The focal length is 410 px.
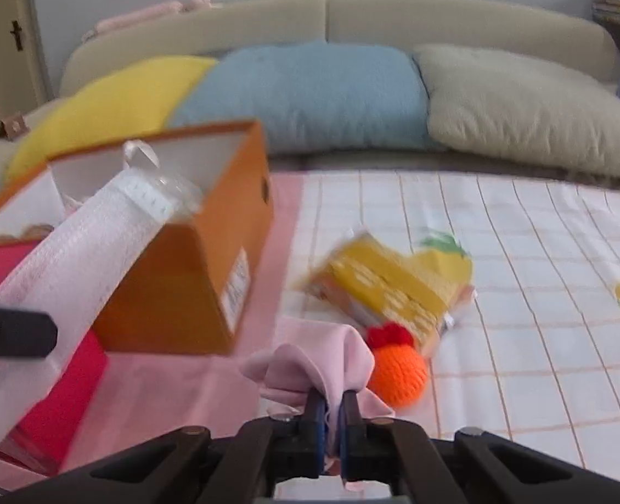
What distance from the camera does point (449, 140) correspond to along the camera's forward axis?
53.5 cm

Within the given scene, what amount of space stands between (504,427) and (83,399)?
0.304 m

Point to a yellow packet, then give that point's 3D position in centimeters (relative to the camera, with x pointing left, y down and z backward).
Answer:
(389, 285), at (-5.8, 2.4, -29.4)

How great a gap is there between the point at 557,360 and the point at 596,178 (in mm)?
420

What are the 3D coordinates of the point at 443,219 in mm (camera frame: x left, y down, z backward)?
(-146, -38, -438)

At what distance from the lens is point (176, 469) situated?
0.221 ft

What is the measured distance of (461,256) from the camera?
1.253 ft

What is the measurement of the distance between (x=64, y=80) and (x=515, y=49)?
151.9 centimetres

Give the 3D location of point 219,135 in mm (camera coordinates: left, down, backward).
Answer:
(97, -125, -420)

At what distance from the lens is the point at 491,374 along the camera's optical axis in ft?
0.866

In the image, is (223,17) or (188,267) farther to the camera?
(223,17)

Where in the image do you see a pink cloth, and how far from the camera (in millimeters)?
[318, 367], 134 millimeters

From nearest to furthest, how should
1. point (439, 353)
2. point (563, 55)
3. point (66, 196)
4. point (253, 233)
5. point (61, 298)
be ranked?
point (61, 298), point (439, 353), point (253, 233), point (66, 196), point (563, 55)

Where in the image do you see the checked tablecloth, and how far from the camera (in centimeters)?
(559, 290), 33.0 centimeters

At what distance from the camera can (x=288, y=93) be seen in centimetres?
59.0

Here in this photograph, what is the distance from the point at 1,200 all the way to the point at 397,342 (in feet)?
1.433

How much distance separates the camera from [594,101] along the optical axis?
523 mm

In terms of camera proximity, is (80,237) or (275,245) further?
(275,245)

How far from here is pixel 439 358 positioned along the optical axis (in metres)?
0.282

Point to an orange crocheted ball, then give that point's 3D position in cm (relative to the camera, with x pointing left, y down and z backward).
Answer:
(398, 373), at (-5.3, 7.3, -23.8)

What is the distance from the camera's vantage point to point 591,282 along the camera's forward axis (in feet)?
1.093
